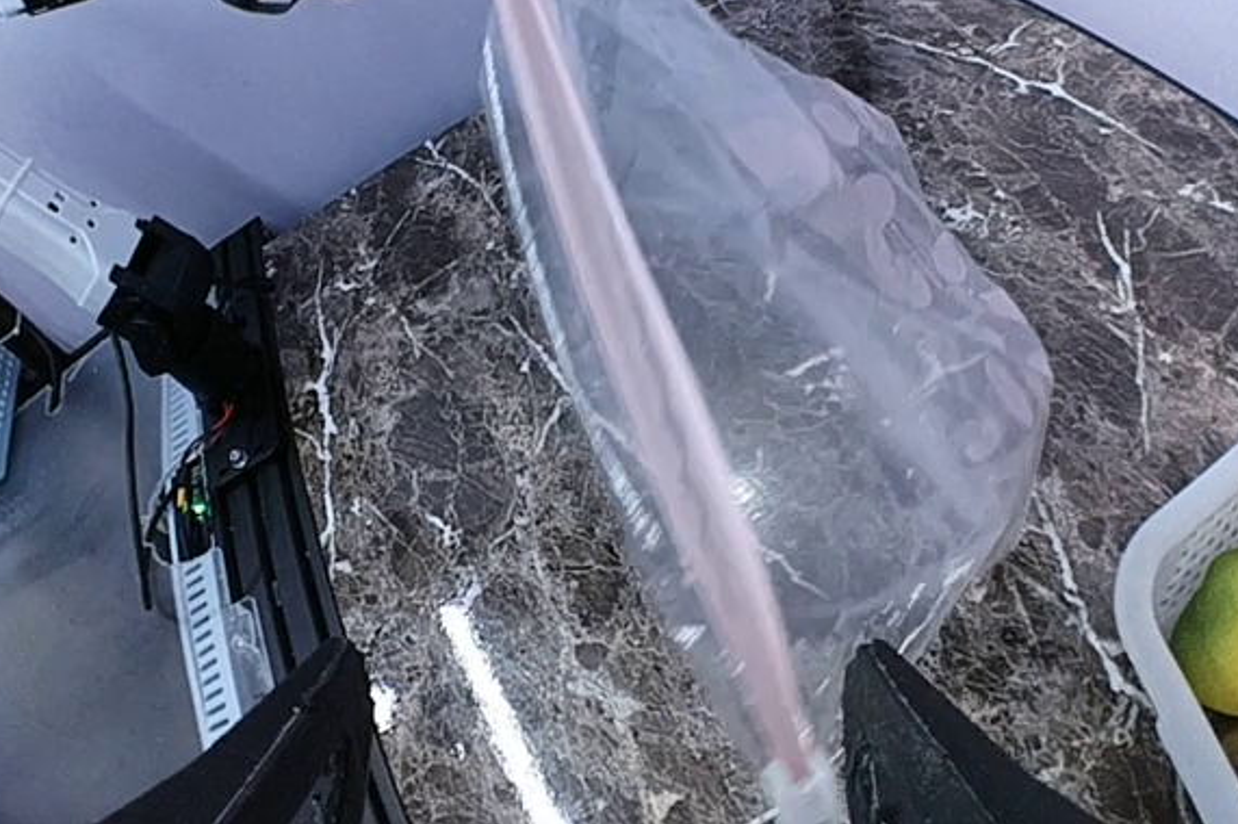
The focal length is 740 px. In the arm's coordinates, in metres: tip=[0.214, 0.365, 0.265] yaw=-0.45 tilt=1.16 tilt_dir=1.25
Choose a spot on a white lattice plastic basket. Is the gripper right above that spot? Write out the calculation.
White lattice plastic basket: pixel (1234, 506)
Where the gripper would land: (775, 772)
Offset right in the picture ~ 0.199 m
Offset up in the picture ~ 0.052 m
Picture right, in the arm's axes = (cos(yaw), sin(yaw)) = (cos(-0.45), sin(-0.45)) = (0.900, -0.435)
Picture up, in the arm's axes = (-sin(yaw), cos(yaw)) = (0.435, 0.900)
Move = offset right * picture right + offset up * picture up = 0.199 * (0.900, -0.435) + 0.052 * (0.435, 0.900) = (0.202, -0.040) m
Goal = tip + move = (0.214, 0.365) + (0.202, -0.040) = (0.416, 0.325) m
Distance to move = sqrt(0.202**2 + (-0.040)**2) = 0.206 m
Lined up (within 0.02 m)? 0.206 >= 0.02, so no
